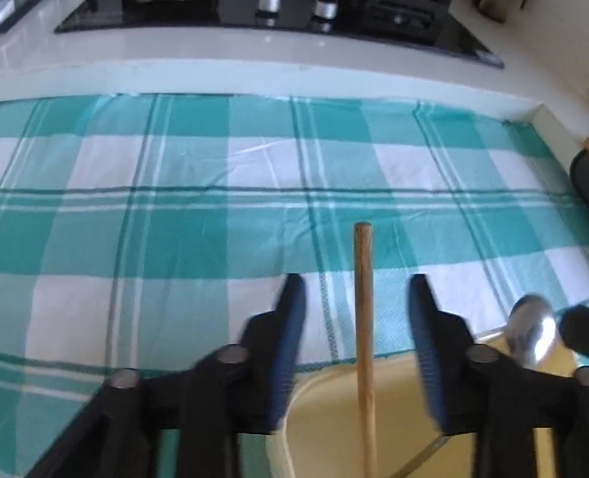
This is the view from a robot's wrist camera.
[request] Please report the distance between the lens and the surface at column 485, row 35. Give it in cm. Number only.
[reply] 62.4
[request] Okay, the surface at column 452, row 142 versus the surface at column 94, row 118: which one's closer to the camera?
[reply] surface at column 94, row 118
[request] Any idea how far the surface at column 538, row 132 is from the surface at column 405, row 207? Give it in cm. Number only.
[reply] 34.6
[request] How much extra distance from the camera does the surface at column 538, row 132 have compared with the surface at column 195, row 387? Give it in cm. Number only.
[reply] 41.7
